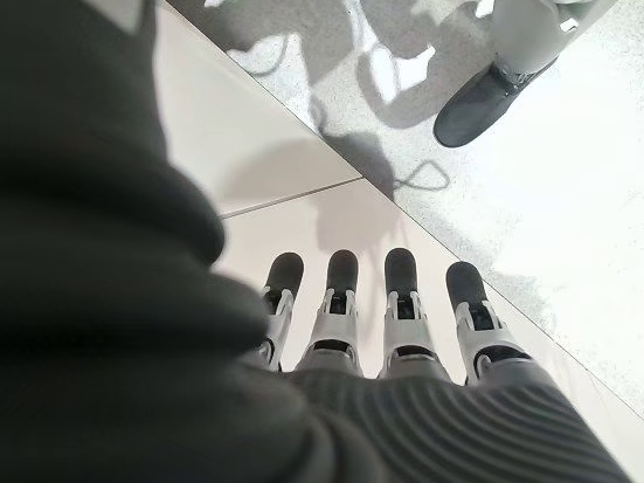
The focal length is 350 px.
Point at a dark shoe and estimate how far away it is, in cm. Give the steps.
Position in the image: (482, 102)
Edges: (472, 78), (505, 111)
Span in pixels = √((505 − 472)² + (111 − 78)²) = 47 px
Actual span ≈ 6.3 cm
Depth = focal length × actual span / span in pixels = 350 × 6.3 / 47 = 46.9 cm
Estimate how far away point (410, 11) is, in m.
0.473
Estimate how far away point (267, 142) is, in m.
0.346
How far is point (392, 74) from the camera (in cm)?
50.5
